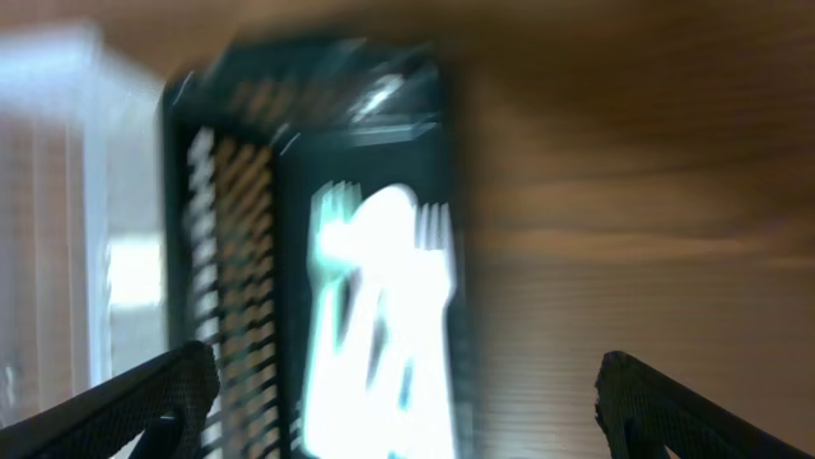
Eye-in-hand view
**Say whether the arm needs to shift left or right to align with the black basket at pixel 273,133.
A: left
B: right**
A: left

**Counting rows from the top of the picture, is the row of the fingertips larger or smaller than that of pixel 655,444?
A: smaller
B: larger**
A: smaller

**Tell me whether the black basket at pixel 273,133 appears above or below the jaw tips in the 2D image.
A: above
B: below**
A: above

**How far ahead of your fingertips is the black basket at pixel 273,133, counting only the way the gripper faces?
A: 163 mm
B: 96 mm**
A: 163 mm

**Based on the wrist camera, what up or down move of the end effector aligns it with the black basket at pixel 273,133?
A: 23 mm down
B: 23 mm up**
B: 23 mm up

